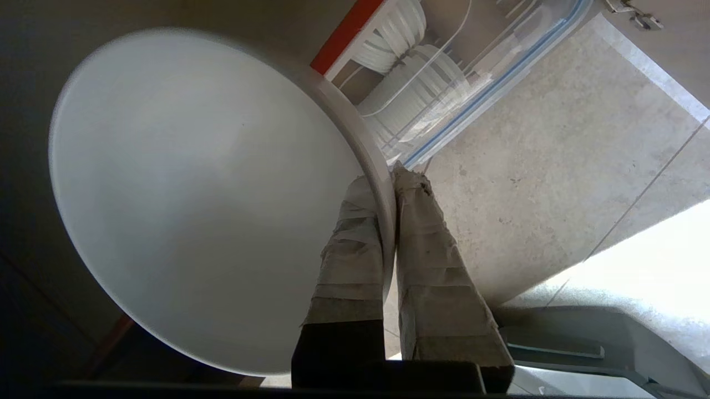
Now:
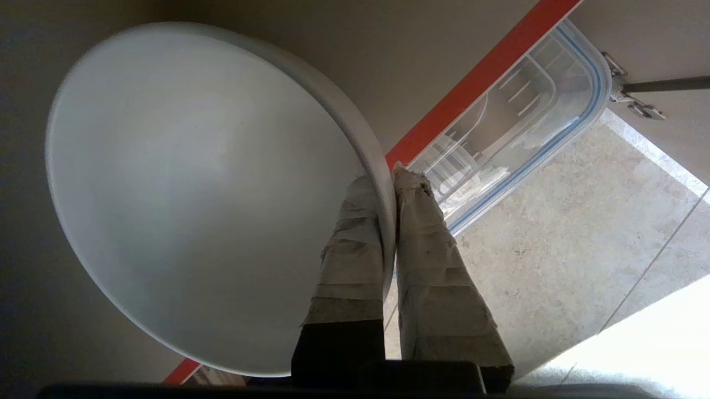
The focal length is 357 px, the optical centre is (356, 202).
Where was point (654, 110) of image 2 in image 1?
[652, 18]
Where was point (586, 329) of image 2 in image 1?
[574, 255]
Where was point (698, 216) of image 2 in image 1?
[697, 143]
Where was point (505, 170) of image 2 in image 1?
[488, 80]
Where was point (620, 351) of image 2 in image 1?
[605, 276]
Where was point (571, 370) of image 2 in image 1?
[557, 293]
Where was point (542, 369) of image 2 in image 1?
[530, 292]
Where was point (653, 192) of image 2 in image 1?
[654, 118]
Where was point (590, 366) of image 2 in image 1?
[576, 287]
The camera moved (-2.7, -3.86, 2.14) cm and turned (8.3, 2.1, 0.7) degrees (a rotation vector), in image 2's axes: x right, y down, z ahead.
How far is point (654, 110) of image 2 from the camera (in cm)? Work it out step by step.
Match in image 1: (652, 18)
Lens distortion: small
Without the rotation = (652, 18) rotated by (-8.3, -2.1, -0.7) degrees = (612, 80)
Shift in x = 612 - 654 = -42 px
Pixels from centre = 612 - 356 = 256 px
Depth = (focal length · move right - pixels from centre · move ahead) / shift = (357 · (-2.7) - 256 · 2.14) / (-42) = (-963.9 - 547.84) / (-42) = -1511.74 / (-42) = 36.0 cm
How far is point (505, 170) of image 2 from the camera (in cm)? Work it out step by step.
Match in image 1: (488, 80)
Lens distortion: small
Without the rotation = (488, 80) rotated by (-8.3, -2.1, -0.7) degrees = (468, 135)
Shift in x = 468 - 505 = -37 px
Pixels from centre = 468 - 356 = 112 px
Depth = (focal length · move right - pixels from centre · move ahead) / shift = (357 · (-2.7) - 112 · 2.14) / (-37) = (-963.9 - 239.68) / (-37) = -1203.58 / (-37) = 32.5 cm
